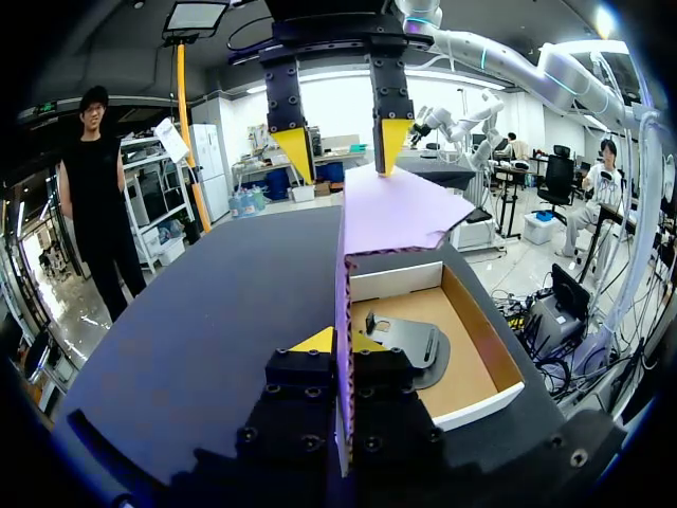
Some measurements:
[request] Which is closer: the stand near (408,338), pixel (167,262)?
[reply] the stand near (408,338)
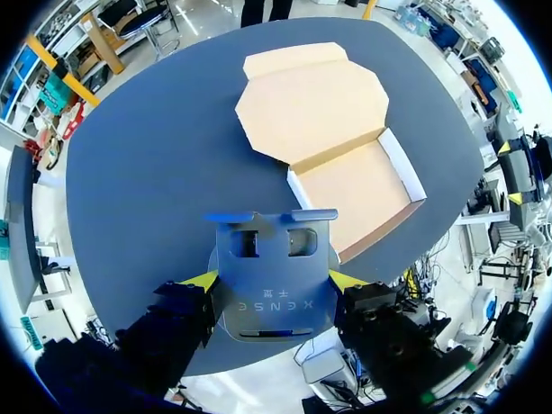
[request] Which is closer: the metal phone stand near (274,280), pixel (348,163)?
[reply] the metal phone stand near (274,280)
